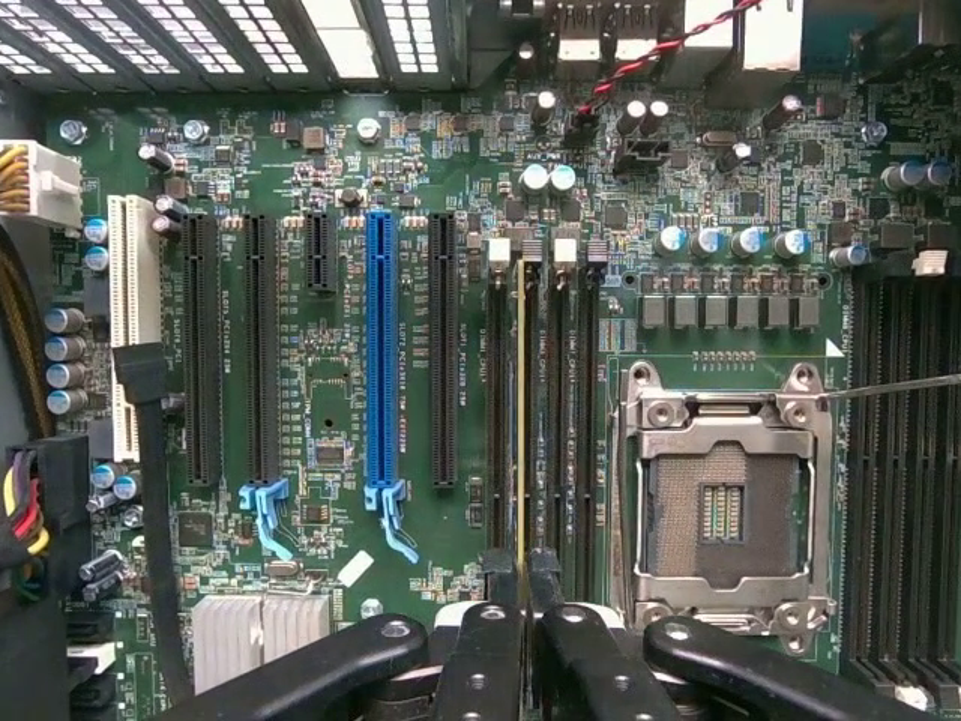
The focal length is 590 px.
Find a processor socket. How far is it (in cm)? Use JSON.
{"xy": [729, 472], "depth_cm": 20.0}
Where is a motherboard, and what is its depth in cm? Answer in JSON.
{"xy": [461, 326], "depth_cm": 20.1}
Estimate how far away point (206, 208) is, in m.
0.20
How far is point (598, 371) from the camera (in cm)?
20.1
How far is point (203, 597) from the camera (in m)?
0.21
